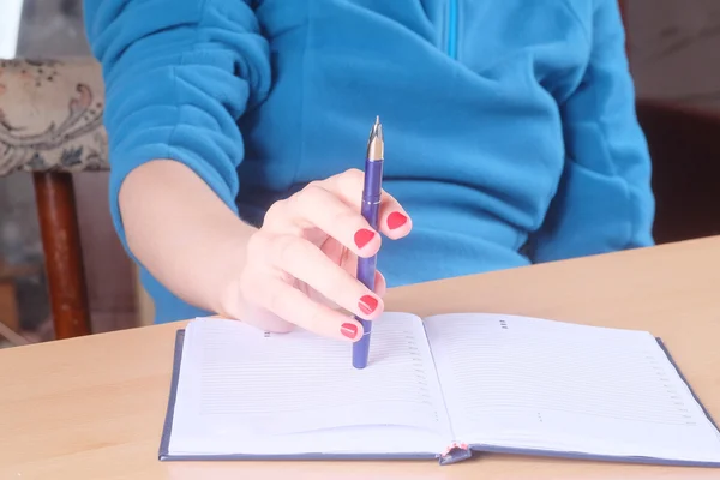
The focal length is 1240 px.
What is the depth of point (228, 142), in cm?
87.7
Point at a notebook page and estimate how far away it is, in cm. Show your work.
Position in the image: (305, 393)
Opposite edges: (178, 390), (439, 393)
Size in pixels = sqrt((439 - 178)^2 + (393 - 390)^2) = 261 px
Actual size ≈ 14.1 cm
Distance from the camera = focal length * actual size / size in pixels = 1240 * 14.1 / 261 = 67.0 cm
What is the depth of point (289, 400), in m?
0.659
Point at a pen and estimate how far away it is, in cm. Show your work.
Position in the image: (372, 220)
Opposite edges: (360, 366), (377, 117)
Size in pixels = sqrt((377 - 360)^2 + (366 - 117)^2) = 250 px
Actual size ≈ 13.4 cm
Distance from the camera = focal length * actual size / size in pixels = 1240 * 13.4 / 250 = 66.5 cm
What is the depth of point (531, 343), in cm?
72.8
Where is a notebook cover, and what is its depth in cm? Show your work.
Position in the image: (257, 457)
Opposite edges: (166, 414), (461, 457)
Size in pixels = sqrt((461 - 166)^2 + (457 - 414)^2) = 298 px
Actual size ≈ 15.2 cm
Distance from the camera = focal length * actual size / size in pixels = 1240 * 15.2 / 298 = 63.2 cm
